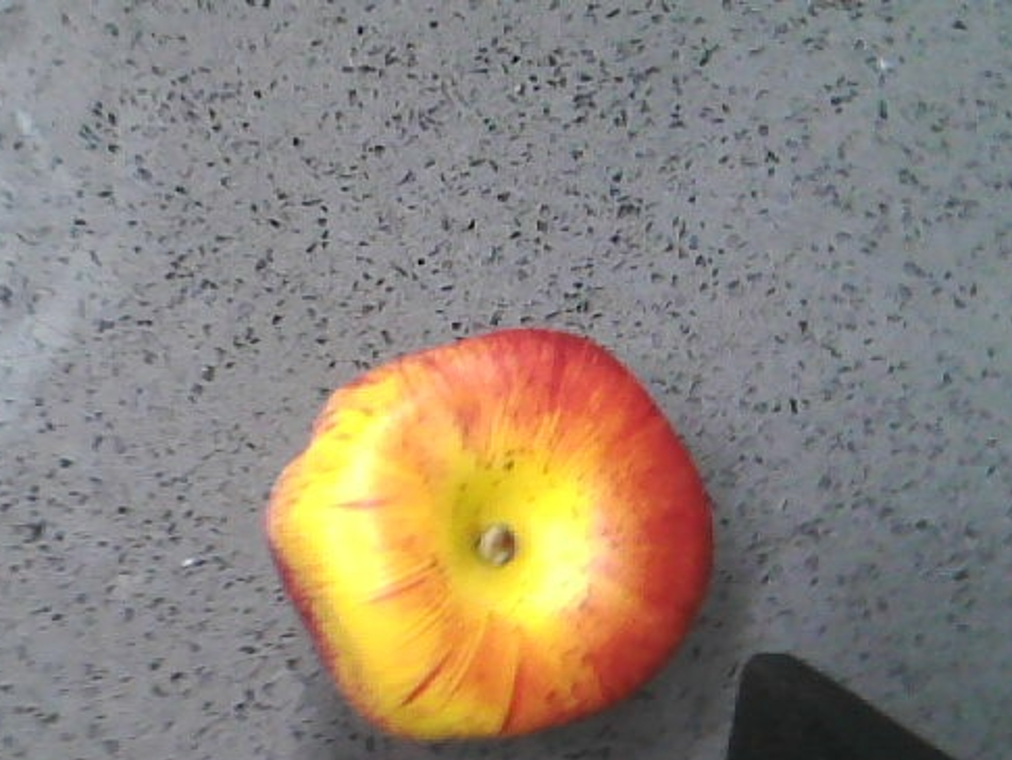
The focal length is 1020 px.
Measured across, the apple comes to 65 mm.
The depth of the apple is 156 mm.
